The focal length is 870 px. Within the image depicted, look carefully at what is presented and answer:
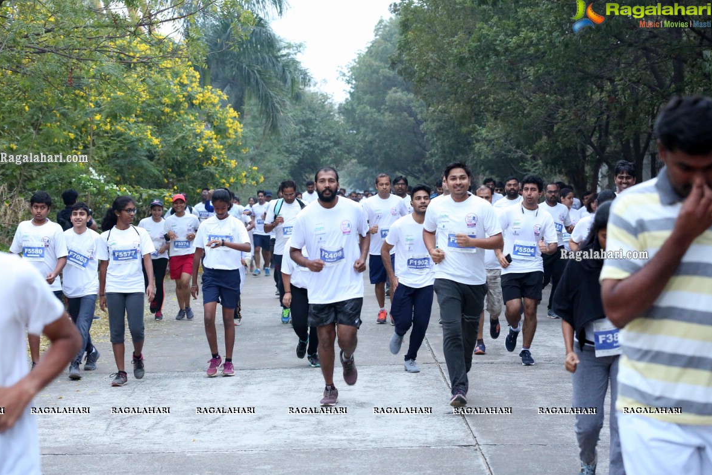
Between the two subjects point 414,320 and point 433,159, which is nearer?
point 414,320

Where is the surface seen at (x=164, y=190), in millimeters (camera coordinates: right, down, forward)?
(-4232, -1033, 19302)

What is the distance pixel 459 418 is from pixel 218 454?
2003mm

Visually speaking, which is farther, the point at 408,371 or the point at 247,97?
the point at 247,97

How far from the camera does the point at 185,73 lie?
19.1 metres

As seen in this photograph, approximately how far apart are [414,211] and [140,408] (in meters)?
4.03

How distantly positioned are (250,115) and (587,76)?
111 ft

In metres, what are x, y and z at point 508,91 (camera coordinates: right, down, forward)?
(3.67, -3.50, 20.99)

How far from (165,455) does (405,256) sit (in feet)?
13.2

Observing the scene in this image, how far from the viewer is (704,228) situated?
8.56 ft

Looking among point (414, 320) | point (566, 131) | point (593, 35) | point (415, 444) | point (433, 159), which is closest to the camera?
point (415, 444)

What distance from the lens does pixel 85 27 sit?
12.0 m

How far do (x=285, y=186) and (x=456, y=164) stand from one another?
5719 millimetres

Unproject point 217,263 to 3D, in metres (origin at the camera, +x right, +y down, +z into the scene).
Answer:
(-1.48, 0.28, 9.37)

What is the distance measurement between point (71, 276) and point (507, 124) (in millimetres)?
14737

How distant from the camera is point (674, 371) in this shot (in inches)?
110

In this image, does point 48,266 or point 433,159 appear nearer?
point 48,266

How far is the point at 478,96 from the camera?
73.3 ft

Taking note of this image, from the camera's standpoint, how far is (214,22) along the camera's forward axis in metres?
35.6

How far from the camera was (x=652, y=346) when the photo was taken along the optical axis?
9.27ft

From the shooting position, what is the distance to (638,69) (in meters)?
17.5

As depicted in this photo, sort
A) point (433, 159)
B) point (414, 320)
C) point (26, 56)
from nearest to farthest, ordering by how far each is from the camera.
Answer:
point (414, 320) → point (26, 56) → point (433, 159)

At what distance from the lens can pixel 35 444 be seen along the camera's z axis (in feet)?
9.17
